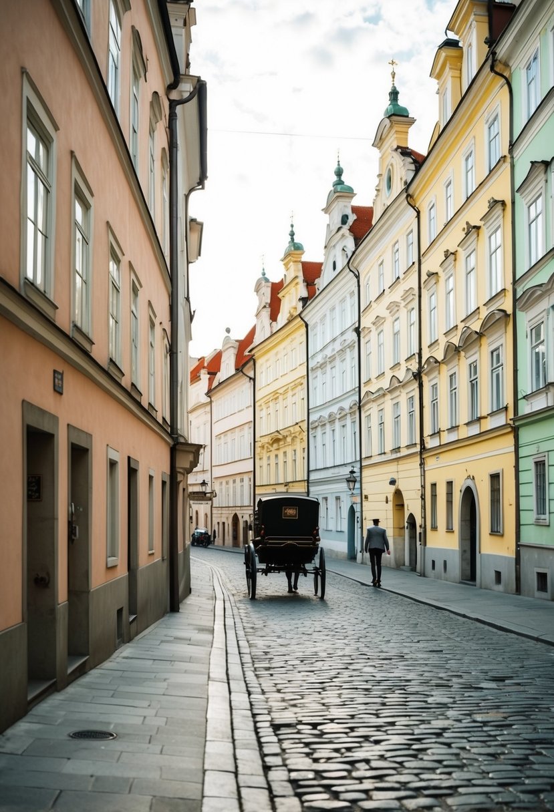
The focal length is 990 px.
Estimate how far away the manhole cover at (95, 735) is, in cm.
707.4
